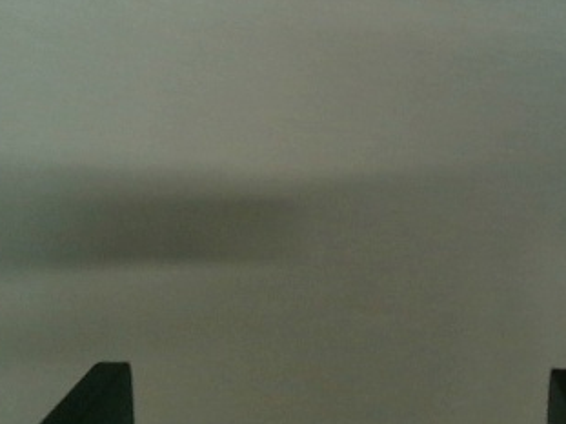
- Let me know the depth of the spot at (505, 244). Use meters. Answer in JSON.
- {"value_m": 0.246}
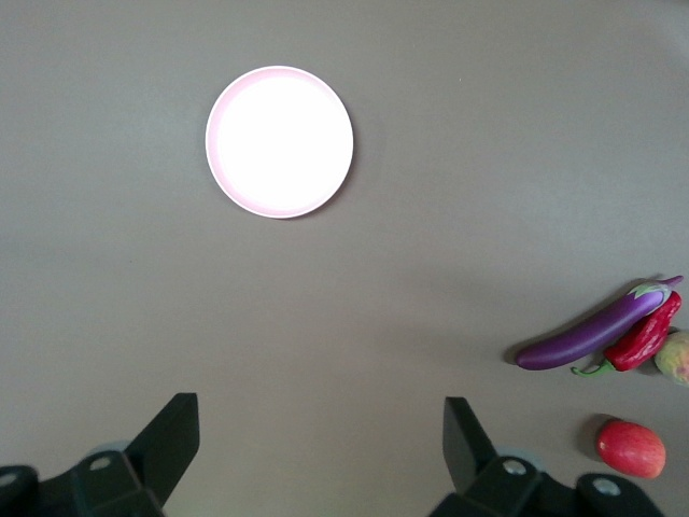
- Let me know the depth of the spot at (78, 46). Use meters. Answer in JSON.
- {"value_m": 0.563}
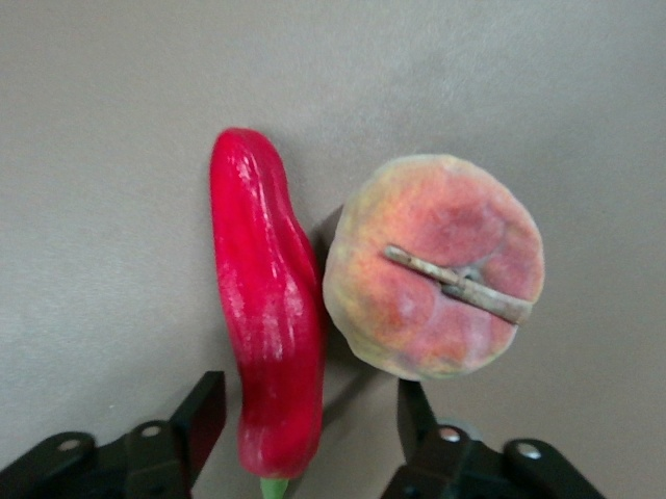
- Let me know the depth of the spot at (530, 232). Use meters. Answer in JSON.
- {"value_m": 0.122}
